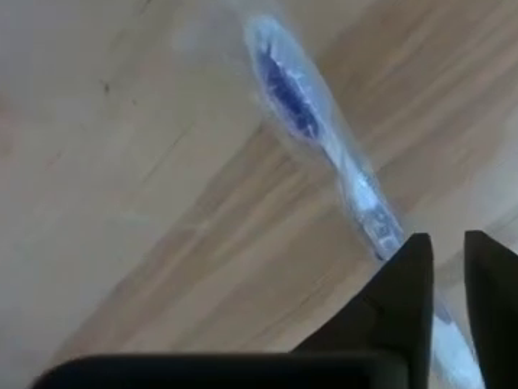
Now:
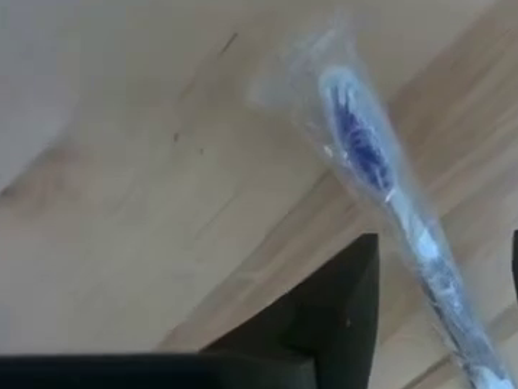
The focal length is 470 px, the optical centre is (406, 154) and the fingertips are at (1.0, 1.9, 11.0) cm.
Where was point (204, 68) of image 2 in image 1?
[130, 17]
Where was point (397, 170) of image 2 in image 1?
[330, 120]
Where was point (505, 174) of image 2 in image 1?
[443, 124]
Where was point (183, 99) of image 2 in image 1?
[113, 49]
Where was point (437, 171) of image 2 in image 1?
[373, 122]
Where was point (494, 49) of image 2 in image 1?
out of view
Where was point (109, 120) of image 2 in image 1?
[35, 72]
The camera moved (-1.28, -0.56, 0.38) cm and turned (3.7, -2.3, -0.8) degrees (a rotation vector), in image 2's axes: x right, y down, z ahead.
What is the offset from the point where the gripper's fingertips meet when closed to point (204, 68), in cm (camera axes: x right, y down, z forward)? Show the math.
Match in image 1: (130, 17)
Lens distortion: small
Corrected for the turn = (130, 17) rotated by (-3.7, 2.3, 0.8) degrees = (161, 48)
Shift in x = 161 − 204 = -43 px
Pixels from centre = 161 − 406 = -245 px
Depth = (focal length × move right − pixels from centre × move ahead) ÷ shift = (470 × (-1.28) − (-245) × 0.38) ÷ (-43) = (-601.6 − (-93.1)) ÷ (-43) = -508.5 ÷ (-43) = 11.8 cm
Right of the camera = (x − centre x) × depth ÷ focal length = (204 − 406) × 11.8 ÷ 470 = -5.1 cm
Down from the camera = (y − centre y) × depth ÷ focal length = (68 − 154) × 11.8 ÷ 470 = -2.2 cm
From the fingertips = (right, down, depth) − fingertips = (-5.1, -2.2, 11.8) − (1.0, 1.9, 11.0) = (-6.1, -4.1, 0.8) cm
Between the fingers? no
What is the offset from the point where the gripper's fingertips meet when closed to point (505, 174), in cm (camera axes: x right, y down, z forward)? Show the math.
Match in image 1: (443, 124)
Lens distortion: small
Corrected for the turn = (443, 124) rotated by (-3.7, 2.3, 0.8) degrees = (462, 155)
Shift in x = 462 − 505 = -43 px
Pixels from centre = 462 − 406 = 56 px
Depth = (focal length × move right − pixels from centre × move ahead) ÷ shift = (470 × (-1.28) − 56 × 0.38) ÷ (-43) = (-601.6 − 21.28) ÷ (-43) = -622.88 ÷ (-43) = 14.5 cm
Right of the camera = (x − centre x) × depth ÷ focal length = (505 − 406) × 14.5 ÷ 470 = 3.1 cm
Down from the camera = (y − centre y) × depth ÷ focal length = (174 − 154) × 14.5 ÷ 470 = 0.6 cm
From the fingertips = (right, down, depth) − fingertips = (3.1, 0.6, 14.5) − (1.0, 1.9, 11.0) = (2.1, -1.3, 3.5) cm
Between the fingers? no
